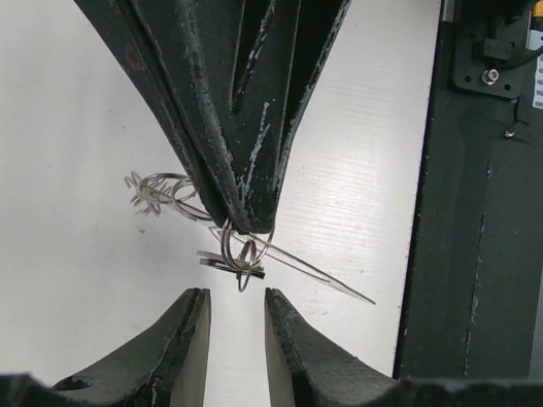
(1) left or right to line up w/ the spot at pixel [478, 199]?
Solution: right
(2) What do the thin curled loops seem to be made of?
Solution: Thin metal wire
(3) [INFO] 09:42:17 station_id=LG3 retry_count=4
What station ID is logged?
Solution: The logged station ID is LG3.
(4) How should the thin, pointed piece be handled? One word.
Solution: Carefully
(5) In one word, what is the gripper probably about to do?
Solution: Grasp
